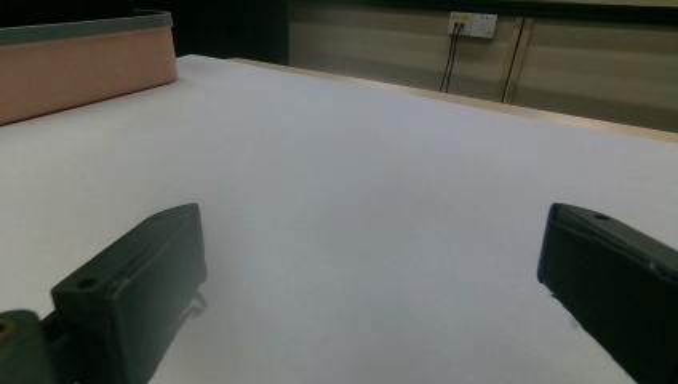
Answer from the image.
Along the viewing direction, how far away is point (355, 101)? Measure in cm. 44
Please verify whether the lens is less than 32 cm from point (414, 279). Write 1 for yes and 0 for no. 1
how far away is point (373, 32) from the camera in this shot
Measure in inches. 60
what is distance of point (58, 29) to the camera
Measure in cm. 37
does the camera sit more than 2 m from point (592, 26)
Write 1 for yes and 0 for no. 0
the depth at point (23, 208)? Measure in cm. 24
